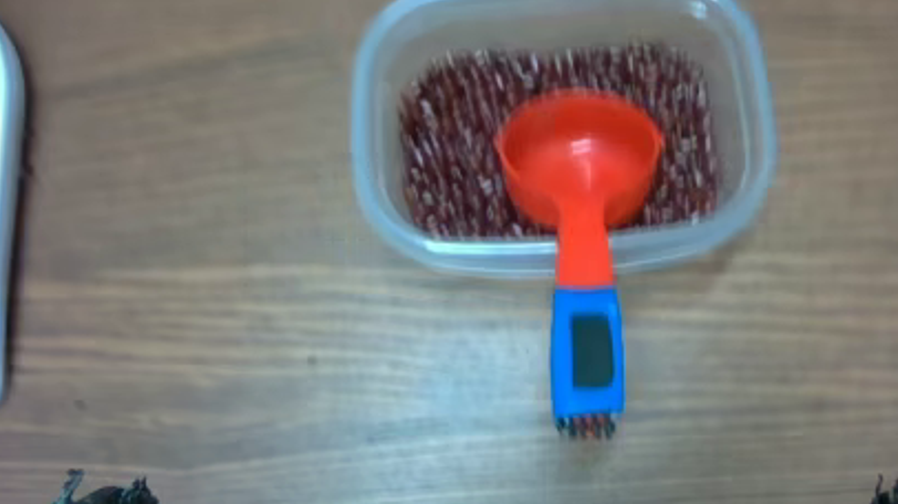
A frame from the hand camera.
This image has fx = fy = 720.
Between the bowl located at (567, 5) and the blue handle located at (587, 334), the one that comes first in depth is the blue handle.
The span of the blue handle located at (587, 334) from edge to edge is 2.2 cm.
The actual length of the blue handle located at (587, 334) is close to 4.8 cm.
